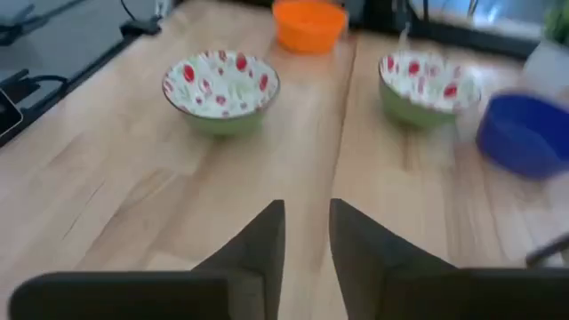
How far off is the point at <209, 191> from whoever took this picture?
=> 27.3cm
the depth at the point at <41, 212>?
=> 24.3cm
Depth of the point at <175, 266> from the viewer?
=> 22.6cm
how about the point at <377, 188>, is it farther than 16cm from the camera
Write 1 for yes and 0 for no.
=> 1
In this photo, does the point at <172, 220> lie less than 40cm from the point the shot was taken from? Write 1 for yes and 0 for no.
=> 1
